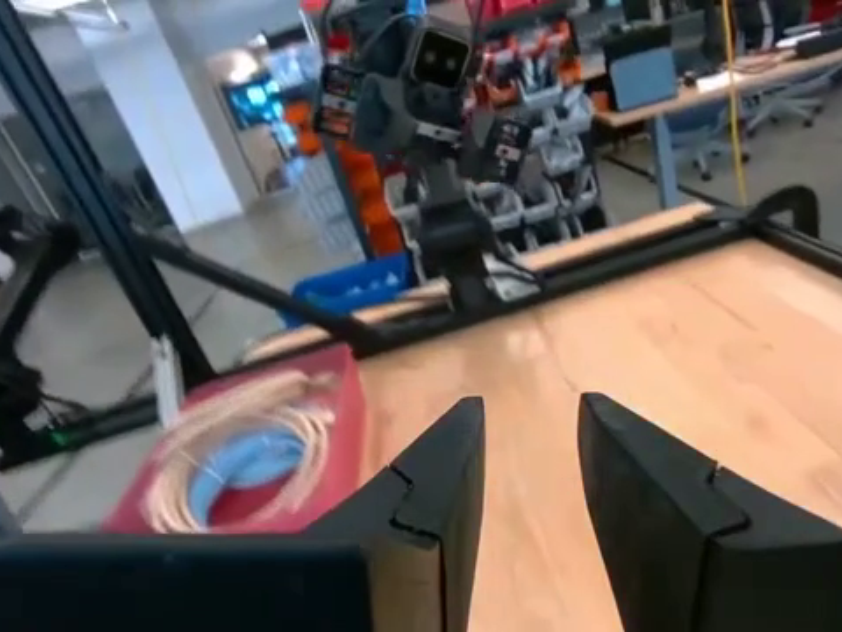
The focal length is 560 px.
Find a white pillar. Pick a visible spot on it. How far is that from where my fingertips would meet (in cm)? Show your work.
Where the fingertips would meet: pixel (528, 416), depth ~ 10.9 cm
White pillar: pixel (149, 67), depth ~ 487.6 cm
Ahead = object depth - fingertip depth = 487.6 - 10.9 = 476.7 cm
Right of the fingertips ~ -284.8 cm
Down from the fingertips ~ -222.8 cm
Distance = sqrt(ahead**2 + right**2 + down**2) = sqrt(476.7**2 + (-284.8)**2 + (-222.8)**2) = 598.3 cm
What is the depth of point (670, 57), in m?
2.172
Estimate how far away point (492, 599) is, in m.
0.356
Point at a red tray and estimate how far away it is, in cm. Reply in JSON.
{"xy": [239, 501], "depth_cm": 49.2}
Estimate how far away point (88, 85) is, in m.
4.785
